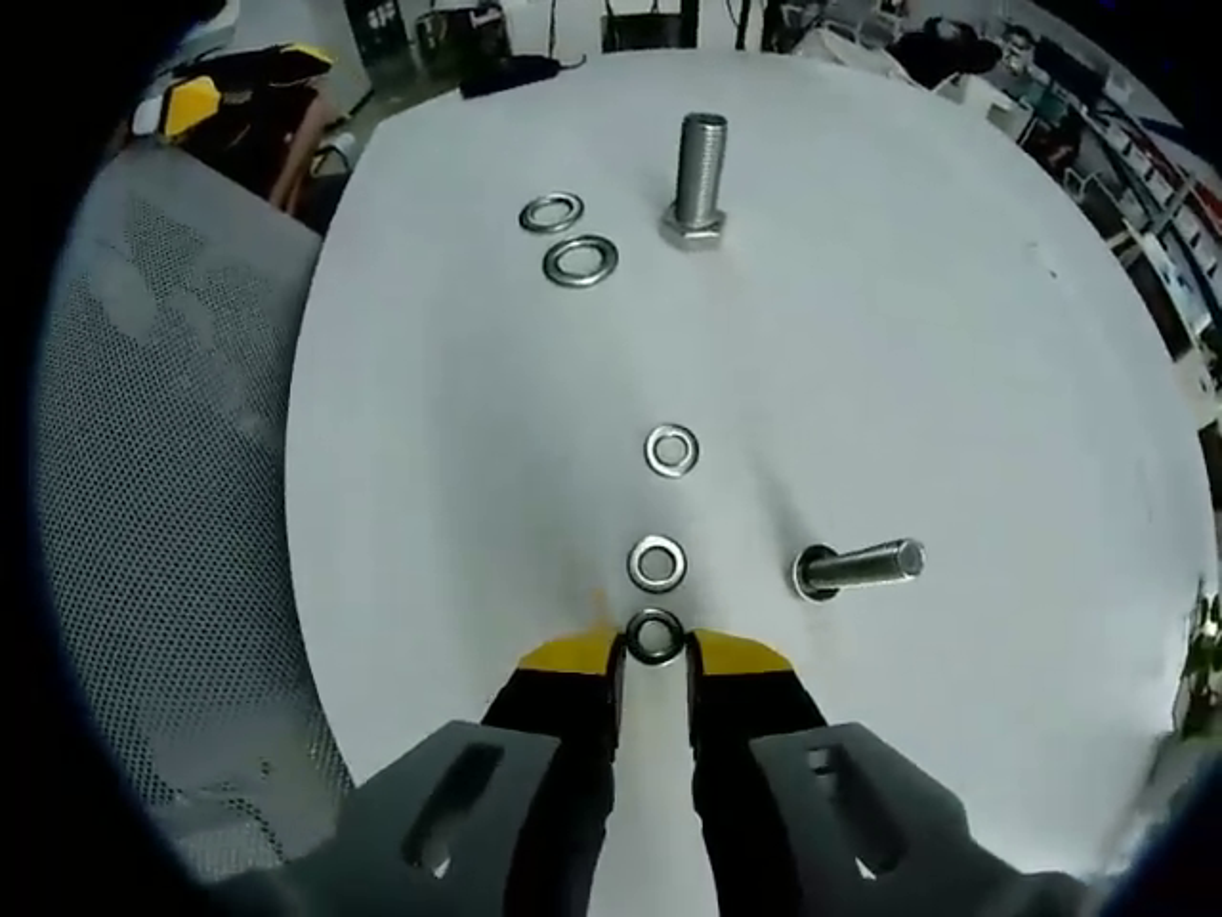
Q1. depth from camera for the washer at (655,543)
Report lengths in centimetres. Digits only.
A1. 13.4

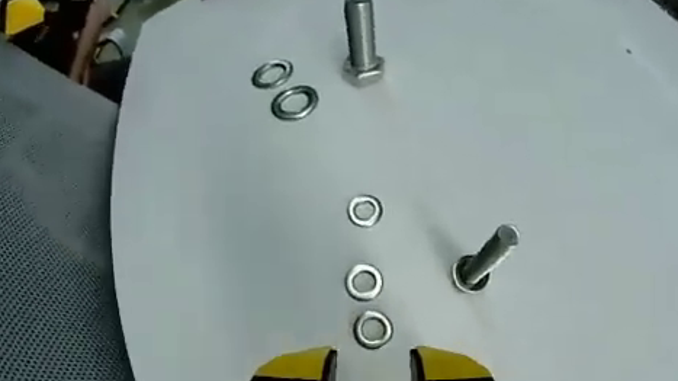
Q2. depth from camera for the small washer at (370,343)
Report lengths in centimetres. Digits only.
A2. 14.2

